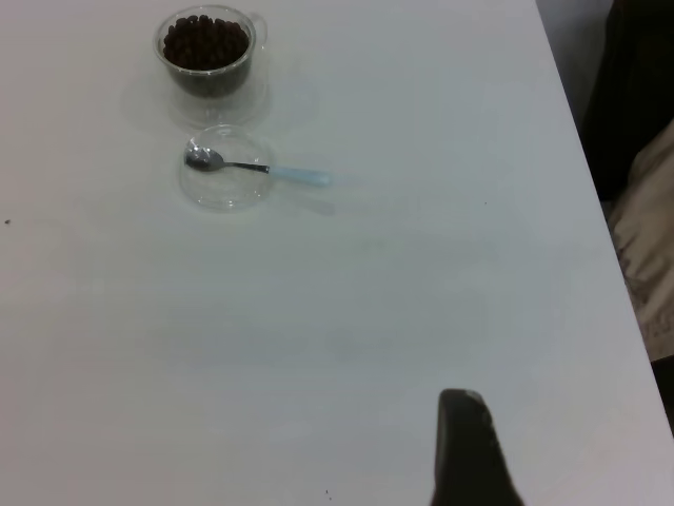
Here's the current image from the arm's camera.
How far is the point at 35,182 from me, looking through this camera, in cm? 56.1cm
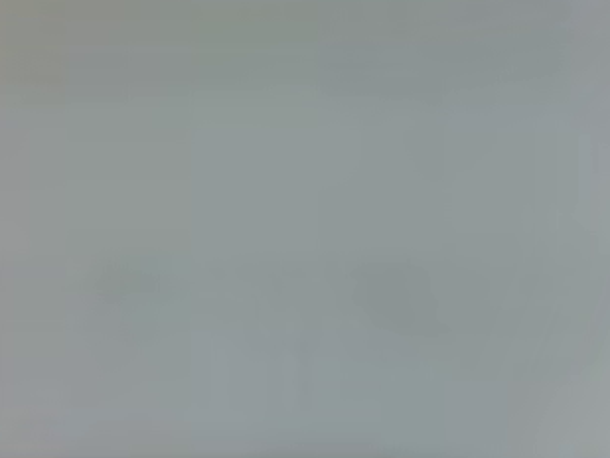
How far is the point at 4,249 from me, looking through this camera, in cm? 43.2cm
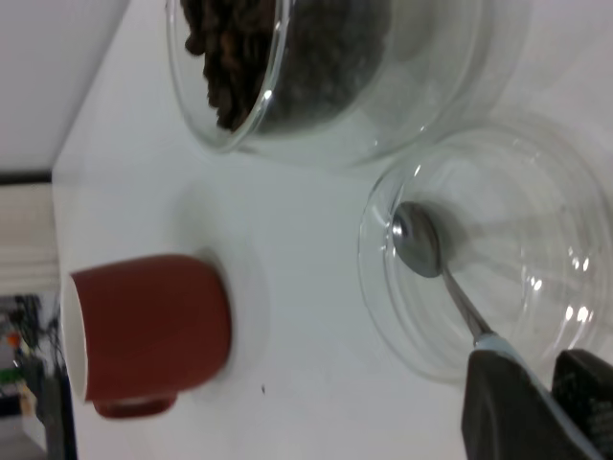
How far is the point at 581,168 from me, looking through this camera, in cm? 16.2cm
